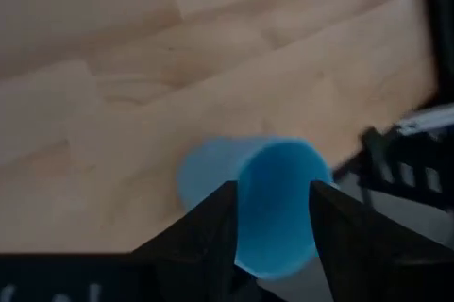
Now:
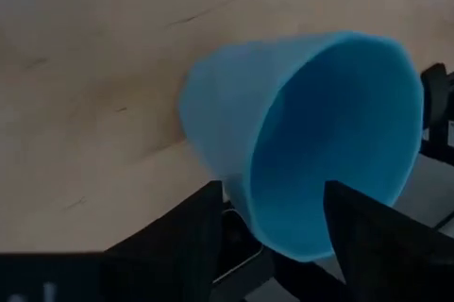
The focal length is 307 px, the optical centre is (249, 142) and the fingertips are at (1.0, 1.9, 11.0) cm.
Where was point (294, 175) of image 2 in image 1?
[264, 224]
